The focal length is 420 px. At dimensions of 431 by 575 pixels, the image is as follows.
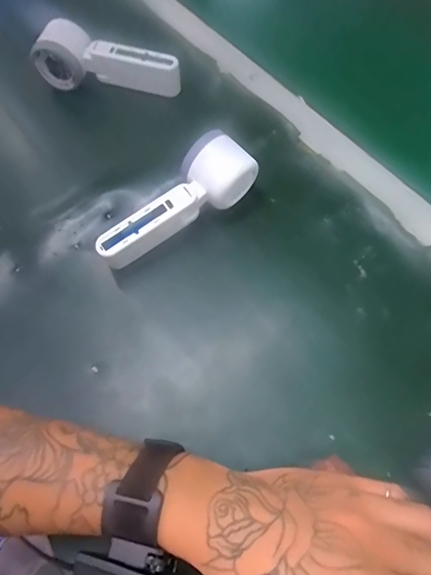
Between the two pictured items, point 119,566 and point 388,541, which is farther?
point 119,566

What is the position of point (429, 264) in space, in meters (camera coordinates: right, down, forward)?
(0.193, -0.021, 0.378)

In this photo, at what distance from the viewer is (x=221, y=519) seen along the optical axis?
23.7 cm

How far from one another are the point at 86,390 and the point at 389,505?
0.244 m

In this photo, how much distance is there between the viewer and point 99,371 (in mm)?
363

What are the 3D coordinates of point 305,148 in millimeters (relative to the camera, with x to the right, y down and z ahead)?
(96, -147, 443)

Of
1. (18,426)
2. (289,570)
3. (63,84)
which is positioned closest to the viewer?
(289,570)

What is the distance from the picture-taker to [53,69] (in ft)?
1.535

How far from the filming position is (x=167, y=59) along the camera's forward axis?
0.454 metres

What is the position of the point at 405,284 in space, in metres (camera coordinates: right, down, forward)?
(0.170, -0.003, 0.375)

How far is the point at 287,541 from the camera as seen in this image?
8.72 inches

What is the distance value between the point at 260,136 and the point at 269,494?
35.7 centimetres

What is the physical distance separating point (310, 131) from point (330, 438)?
12.22 inches

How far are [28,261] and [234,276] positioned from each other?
19.6 cm

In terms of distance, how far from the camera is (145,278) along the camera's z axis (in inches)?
15.64

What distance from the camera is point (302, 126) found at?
452 mm

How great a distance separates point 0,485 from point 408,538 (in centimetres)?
24.3

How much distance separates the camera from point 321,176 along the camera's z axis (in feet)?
1.402

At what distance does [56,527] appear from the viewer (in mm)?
264

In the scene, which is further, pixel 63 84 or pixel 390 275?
pixel 63 84

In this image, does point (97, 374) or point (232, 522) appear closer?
point (232, 522)

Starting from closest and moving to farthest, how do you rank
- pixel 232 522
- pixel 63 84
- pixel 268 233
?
pixel 232 522, pixel 268 233, pixel 63 84

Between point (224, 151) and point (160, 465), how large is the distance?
262mm
